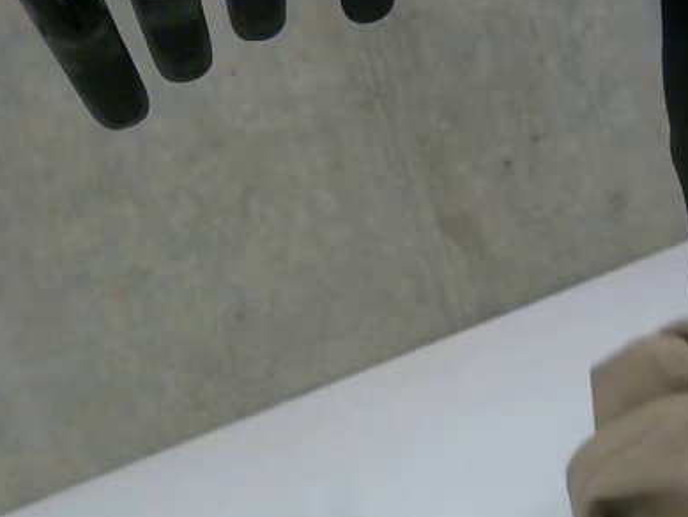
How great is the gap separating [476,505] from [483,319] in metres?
0.30

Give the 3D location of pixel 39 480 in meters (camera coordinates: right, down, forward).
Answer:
(-0.291, 0.214, 0.676)

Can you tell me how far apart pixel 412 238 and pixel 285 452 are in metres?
0.25

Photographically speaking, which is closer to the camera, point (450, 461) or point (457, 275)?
point (450, 461)

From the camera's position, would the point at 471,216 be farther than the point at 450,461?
Yes

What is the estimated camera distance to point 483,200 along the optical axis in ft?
2.35

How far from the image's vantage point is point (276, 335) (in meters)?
0.70

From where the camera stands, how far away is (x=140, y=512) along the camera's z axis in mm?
596

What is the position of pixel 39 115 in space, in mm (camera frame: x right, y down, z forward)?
(-266, -125, 629)

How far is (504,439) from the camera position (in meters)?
0.52

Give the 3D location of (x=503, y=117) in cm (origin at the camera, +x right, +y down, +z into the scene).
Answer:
(16.3, -14.3, 70.4)

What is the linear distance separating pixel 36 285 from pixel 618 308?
1.780ft

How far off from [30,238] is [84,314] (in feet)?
0.27

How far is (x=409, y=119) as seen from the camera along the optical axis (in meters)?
0.69

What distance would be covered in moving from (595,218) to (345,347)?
0.999 feet

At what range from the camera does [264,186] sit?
2.205 ft

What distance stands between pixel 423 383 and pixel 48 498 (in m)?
0.38

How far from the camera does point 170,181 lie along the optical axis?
65.6 cm

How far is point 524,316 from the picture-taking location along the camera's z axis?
2.326ft

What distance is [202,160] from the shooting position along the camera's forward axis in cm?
65.8
